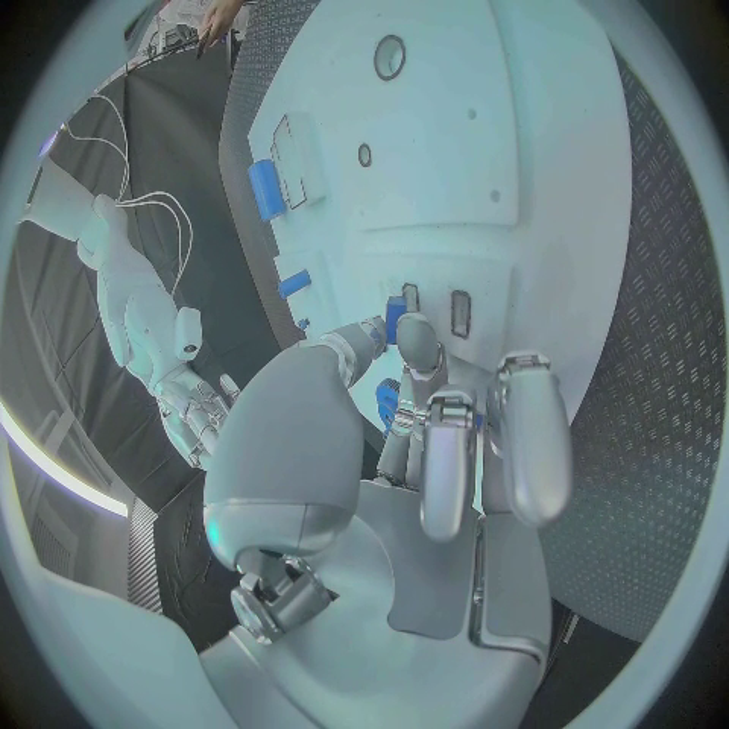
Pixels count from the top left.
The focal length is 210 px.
Input: Quick one: depth of pixel <225, 167>? Answer in cm. Number only.
Output: 34.5
Input: Find the depth of pixel <479, 299>. Answer in cm. Number only.
Output: 9.6
Input: the camera and pixel <353, 179> more than 28cm apart?
Output: no
Input: How far are pixel <331, 234> and pixel <392, 269> from each other? Answer in cm. Number only.
Output: 7.8
Input: Give the 3D distance separating pixel <225, 167> and pixel <479, 299>. Answer in cm. Number only.
Output: 60.4
